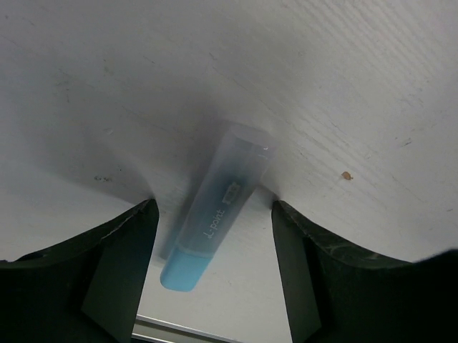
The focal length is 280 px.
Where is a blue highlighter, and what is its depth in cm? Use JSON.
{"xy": [222, 193], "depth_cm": 12.6}
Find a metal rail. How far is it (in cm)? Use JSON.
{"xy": [179, 331], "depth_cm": 27.0}
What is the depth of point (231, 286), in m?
0.210
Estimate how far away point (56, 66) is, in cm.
10.2
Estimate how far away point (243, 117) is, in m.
0.117
